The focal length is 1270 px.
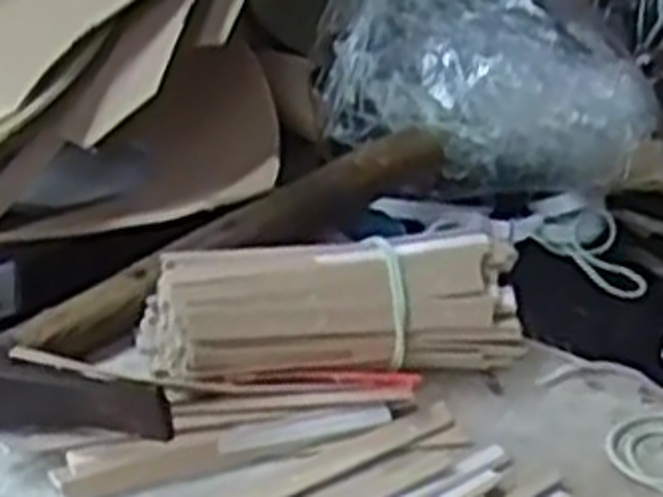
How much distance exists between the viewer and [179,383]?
1.311 feet

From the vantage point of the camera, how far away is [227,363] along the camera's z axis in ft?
1.298

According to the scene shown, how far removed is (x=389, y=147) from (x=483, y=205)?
3.04 inches

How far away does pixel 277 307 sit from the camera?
399 mm

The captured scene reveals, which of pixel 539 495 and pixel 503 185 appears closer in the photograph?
pixel 539 495

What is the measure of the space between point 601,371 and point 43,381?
0.190m

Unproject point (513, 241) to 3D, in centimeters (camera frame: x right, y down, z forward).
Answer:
(8.1, -0.3, 56.0)

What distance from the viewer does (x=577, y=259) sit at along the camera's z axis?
552 millimetres

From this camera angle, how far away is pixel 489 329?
1.369 ft

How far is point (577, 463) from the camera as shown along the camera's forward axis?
0.402 metres

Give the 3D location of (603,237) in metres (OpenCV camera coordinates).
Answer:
(0.123, -0.005, 0.566)

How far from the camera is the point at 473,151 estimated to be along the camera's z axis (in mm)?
536

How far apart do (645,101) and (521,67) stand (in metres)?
0.061

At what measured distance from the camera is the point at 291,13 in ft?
2.114

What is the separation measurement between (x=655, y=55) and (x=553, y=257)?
13.3cm

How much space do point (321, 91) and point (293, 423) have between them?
0.745 feet

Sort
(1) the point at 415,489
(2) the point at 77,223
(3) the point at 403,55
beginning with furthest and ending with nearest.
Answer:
(3) the point at 403,55
(2) the point at 77,223
(1) the point at 415,489

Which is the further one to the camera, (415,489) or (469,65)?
(469,65)

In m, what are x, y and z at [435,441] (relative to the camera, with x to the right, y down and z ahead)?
(0.033, 0.061, 0.401)

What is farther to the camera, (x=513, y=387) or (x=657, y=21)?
(x=657, y=21)

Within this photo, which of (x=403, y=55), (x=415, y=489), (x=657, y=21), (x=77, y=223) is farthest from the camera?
(x=657, y=21)

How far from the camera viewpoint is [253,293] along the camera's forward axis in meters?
0.400

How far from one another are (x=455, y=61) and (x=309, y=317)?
17.8 centimetres
